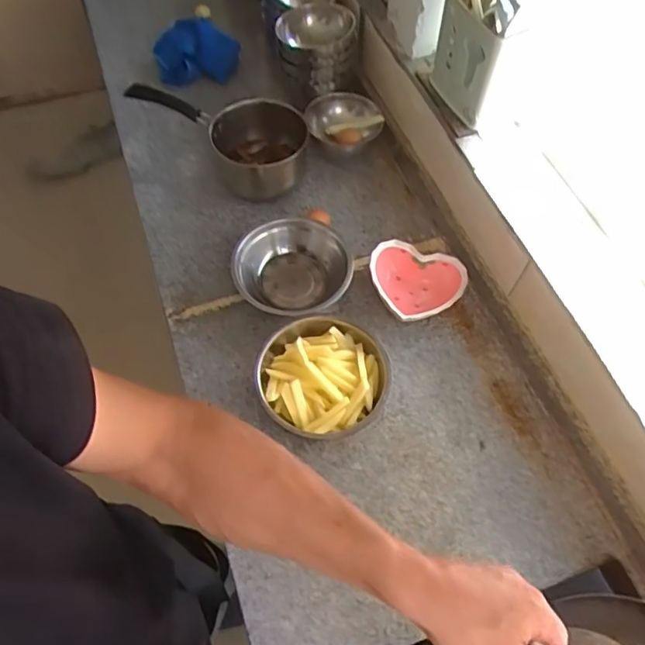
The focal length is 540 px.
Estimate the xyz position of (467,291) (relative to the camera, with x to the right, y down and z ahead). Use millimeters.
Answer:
(229, -50, 862)

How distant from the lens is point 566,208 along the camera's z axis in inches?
31.29

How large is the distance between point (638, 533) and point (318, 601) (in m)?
0.40

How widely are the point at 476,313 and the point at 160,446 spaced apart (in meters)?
0.60

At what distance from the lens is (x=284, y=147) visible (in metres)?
1.03

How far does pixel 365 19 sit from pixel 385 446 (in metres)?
0.77

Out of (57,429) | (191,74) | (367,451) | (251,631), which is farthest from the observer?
(191,74)

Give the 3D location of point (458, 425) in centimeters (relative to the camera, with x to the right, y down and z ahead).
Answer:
(19.3, 14.6, 77.1)

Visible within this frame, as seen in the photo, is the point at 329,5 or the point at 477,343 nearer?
the point at 477,343

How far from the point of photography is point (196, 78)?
1.17 meters

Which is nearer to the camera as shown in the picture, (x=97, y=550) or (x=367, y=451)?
(x=97, y=550)

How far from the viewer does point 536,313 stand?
775 mm

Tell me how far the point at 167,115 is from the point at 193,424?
855mm

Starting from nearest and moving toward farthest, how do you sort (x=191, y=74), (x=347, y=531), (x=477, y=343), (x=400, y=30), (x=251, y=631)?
(x=347, y=531), (x=251, y=631), (x=477, y=343), (x=400, y=30), (x=191, y=74)

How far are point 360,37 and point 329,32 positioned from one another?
62 mm

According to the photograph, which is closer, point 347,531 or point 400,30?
point 347,531

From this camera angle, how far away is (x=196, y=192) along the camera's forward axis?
1021 millimetres

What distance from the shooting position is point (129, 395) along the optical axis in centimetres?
38.6

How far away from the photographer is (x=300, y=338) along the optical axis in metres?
0.77

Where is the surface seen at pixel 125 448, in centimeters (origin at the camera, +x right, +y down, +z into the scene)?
(-13.4, 8.6, 37.0)

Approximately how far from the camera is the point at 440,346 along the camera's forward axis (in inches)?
32.90

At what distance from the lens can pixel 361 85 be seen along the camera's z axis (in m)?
1.01

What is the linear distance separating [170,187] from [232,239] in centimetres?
18.3
